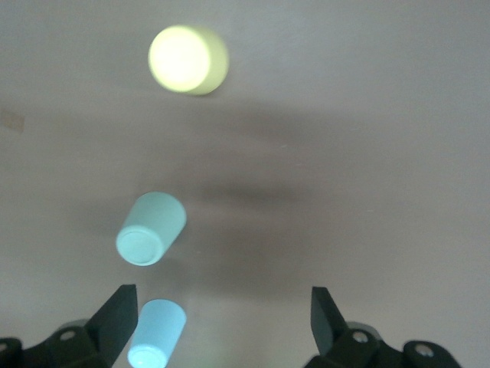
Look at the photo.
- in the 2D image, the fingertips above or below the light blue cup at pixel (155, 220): below
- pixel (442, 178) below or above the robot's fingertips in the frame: above
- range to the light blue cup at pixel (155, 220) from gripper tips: 223 mm
